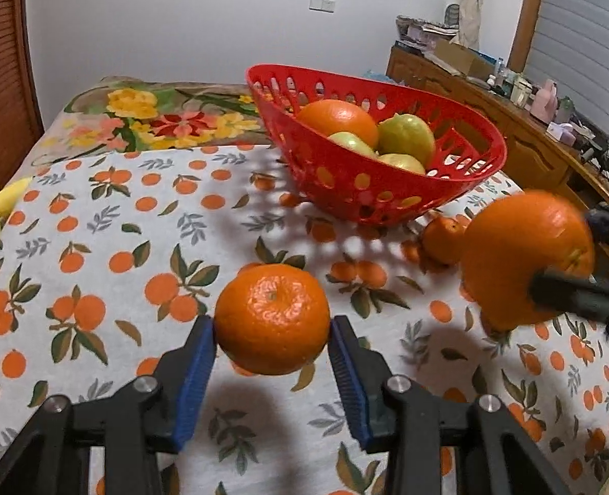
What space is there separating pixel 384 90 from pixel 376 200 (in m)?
0.21

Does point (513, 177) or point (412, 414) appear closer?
point (412, 414)

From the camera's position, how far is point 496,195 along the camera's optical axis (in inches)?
15.24

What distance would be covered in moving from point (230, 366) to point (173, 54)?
2089 millimetres

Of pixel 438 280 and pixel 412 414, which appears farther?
pixel 438 280

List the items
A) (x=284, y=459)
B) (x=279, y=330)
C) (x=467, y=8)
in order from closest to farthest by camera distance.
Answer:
1. (x=279, y=330)
2. (x=284, y=459)
3. (x=467, y=8)

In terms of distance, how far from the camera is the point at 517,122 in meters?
1.16

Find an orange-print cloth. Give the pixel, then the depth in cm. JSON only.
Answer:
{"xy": [97, 260], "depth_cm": 19.9}

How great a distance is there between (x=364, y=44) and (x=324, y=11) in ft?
1.30

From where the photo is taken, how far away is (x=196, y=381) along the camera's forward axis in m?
0.08

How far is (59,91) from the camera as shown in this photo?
1.45 metres

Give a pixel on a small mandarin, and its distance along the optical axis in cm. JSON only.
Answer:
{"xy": [271, 317], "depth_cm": 10.5}

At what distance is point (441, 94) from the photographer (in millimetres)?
1606

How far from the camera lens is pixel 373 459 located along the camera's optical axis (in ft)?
0.47

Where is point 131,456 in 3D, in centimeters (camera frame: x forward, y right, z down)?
(4.8, -3.5, 4.5)

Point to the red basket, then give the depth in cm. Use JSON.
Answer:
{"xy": [379, 194], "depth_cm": 21.3}

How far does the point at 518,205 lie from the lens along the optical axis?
5.05 inches

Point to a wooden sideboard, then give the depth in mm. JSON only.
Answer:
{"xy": [533, 147], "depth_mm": 1102}

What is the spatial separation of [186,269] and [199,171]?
130mm

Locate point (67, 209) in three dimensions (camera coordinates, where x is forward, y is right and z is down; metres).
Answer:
(0.229, -0.217, -0.035)

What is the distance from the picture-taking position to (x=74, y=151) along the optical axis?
0.66 metres
